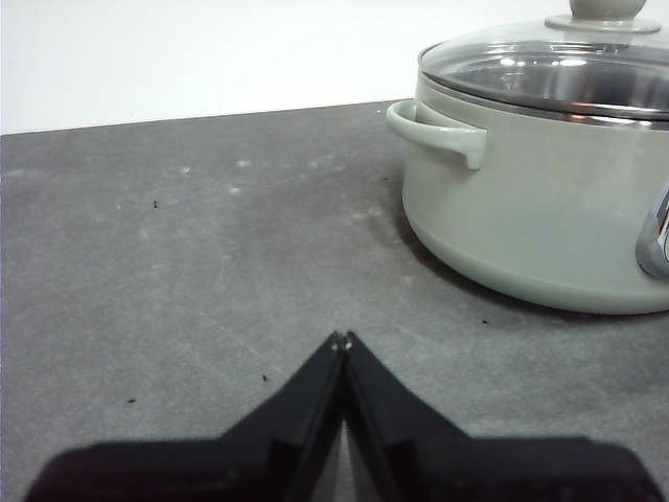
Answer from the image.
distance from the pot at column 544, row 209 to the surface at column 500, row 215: 2.6 cm
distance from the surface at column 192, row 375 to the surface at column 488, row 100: 23.2 cm
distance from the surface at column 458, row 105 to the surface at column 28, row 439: 29.7 cm
